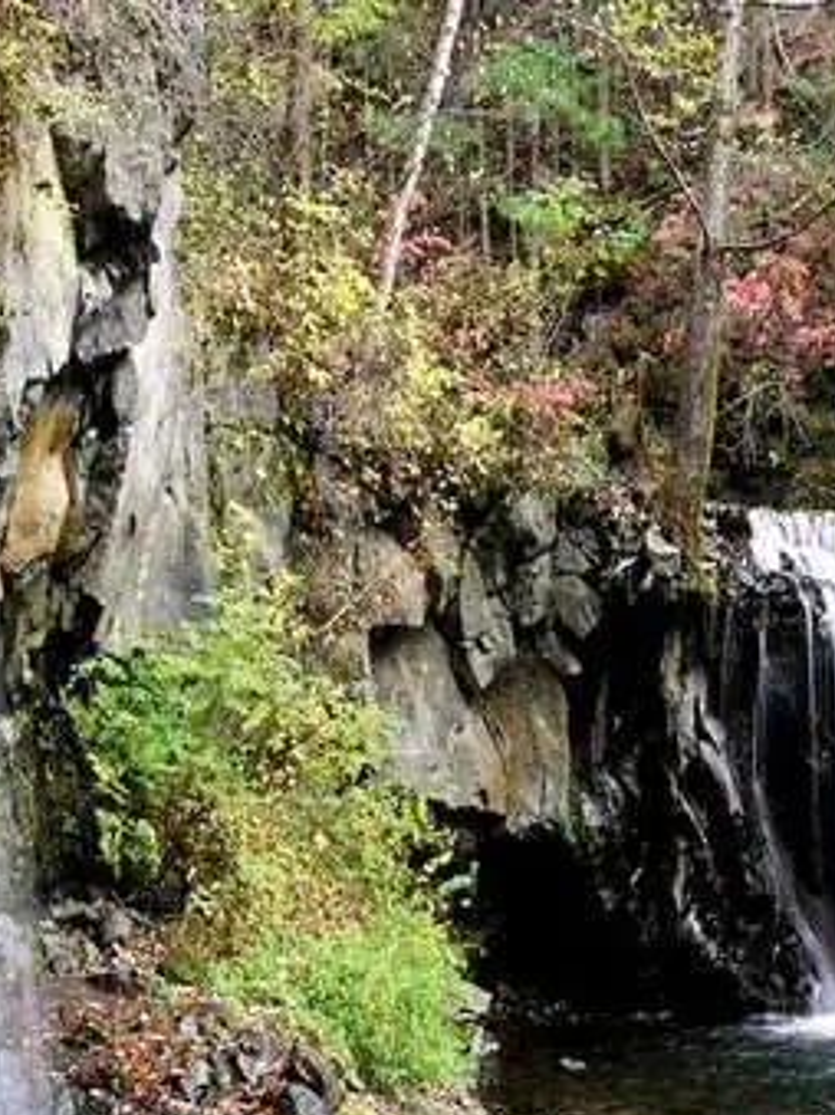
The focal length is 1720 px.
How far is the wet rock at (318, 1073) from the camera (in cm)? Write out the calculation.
Edge pixels: (289, 1055), (344, 1090)
Physical span ≈ 32.7 cm
Span in pixels = √((344 - 289)² + (1090 - 1055)²) = 65 px
Depth = focal length · physical span / span in pixels = 1720 · 32.7 / 65 = 865.3 cm
